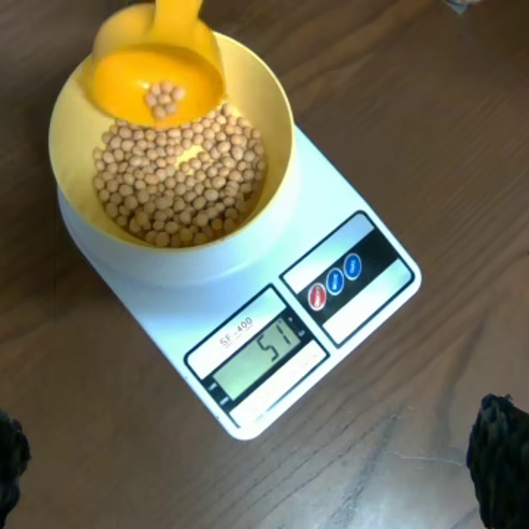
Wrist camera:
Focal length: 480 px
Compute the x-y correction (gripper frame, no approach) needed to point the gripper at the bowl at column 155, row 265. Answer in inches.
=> Left by 1.8 inches and down by 1.2 inches
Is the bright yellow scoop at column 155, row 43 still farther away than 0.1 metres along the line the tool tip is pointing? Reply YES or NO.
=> YES
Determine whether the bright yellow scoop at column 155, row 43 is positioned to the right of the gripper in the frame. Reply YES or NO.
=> NO
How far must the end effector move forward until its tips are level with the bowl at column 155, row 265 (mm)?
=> 140 millimetres
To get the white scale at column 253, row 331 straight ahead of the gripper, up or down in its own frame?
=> Down
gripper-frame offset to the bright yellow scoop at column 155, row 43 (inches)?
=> Left by 1.7 inches, up by 2.7 inches and forward by 7.0 inches
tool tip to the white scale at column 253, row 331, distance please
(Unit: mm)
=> 183 millimetres
